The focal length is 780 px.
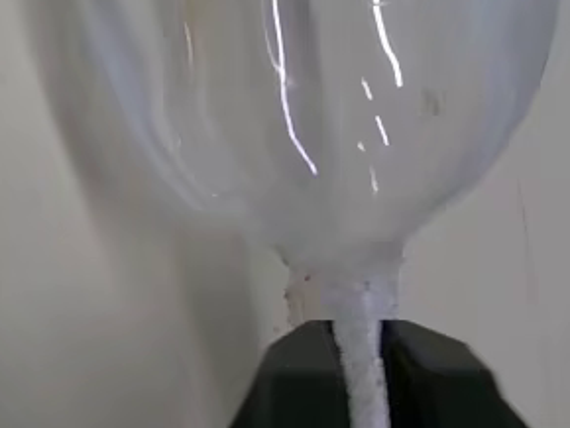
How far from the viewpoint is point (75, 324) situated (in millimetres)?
109

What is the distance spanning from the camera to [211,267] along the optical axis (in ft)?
0.419

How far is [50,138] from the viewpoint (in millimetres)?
111

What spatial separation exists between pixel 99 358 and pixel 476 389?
5.9 cm

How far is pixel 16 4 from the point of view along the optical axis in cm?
10.9

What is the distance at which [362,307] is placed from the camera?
0.329ft

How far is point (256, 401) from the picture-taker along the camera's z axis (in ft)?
0.240

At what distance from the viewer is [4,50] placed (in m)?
0.107

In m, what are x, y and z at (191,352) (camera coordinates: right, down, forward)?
(-0.015, 0.023, 0.125)

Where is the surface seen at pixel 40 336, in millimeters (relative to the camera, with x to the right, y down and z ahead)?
(-33, 17, 105)

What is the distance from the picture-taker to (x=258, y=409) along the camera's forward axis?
7.2 centimetres

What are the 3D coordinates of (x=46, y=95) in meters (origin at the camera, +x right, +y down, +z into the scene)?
(-0.034, -0.017, 0.111)

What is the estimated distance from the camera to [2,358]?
0.100 metres
